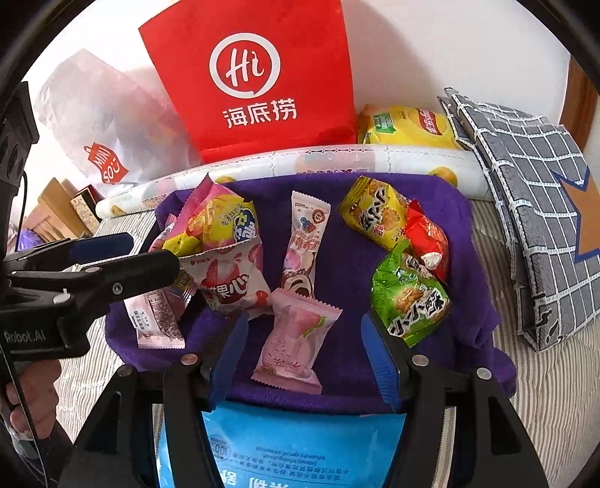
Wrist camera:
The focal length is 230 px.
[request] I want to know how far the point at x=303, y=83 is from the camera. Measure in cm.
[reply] 19.3 cm
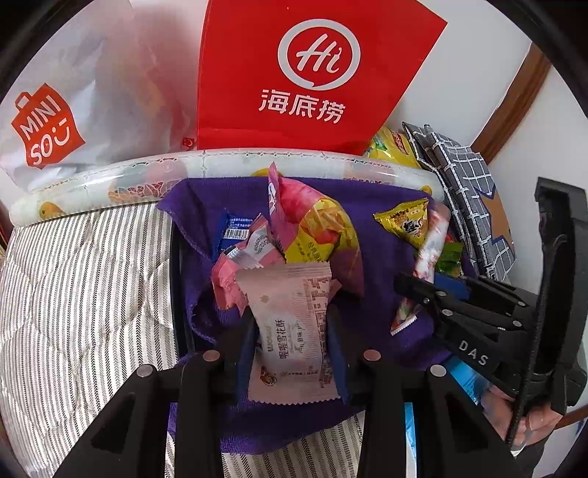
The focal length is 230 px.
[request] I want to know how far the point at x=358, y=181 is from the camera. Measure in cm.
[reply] 24.3 cm
